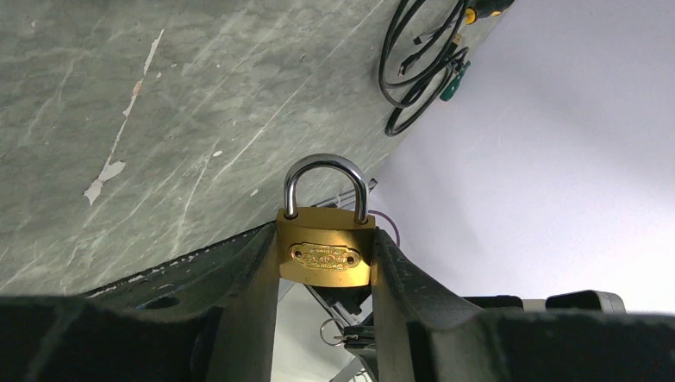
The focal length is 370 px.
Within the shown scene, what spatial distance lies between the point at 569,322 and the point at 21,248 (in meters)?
0.262

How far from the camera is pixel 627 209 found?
0.633 m

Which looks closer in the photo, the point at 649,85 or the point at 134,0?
the point at 134,0

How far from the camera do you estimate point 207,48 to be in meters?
0.200

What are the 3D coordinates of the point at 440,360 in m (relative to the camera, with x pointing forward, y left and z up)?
(0.049, -0.014, -0.022)

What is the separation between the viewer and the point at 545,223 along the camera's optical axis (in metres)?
0.695

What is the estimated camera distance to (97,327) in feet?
0.128

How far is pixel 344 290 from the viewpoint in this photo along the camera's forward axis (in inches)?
21.05

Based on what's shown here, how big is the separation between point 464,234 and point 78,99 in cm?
72.3

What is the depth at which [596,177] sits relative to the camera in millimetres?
646

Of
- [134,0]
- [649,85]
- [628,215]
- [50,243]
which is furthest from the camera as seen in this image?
[628,215]

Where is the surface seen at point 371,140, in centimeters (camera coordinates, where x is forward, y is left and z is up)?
(57.3, -5.3, 7.7)

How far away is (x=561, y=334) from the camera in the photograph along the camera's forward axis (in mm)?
32

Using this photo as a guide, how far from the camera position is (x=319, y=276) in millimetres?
149

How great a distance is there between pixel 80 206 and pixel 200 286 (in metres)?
0.174

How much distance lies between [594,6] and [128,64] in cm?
73.3

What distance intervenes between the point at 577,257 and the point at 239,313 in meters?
0.767

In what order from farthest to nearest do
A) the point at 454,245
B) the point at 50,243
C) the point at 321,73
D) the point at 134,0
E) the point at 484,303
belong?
the point at 454,245, the point at 321,73, the point at 484,303, the point at 50,243, the point at 134,0

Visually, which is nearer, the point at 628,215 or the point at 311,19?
the point at 311,19

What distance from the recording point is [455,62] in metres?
0.555

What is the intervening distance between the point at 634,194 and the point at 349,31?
0.616 meters

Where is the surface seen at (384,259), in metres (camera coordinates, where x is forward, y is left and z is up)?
(0.106, -0.013, -0.019)

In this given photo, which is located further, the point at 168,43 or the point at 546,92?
the point at 546,92
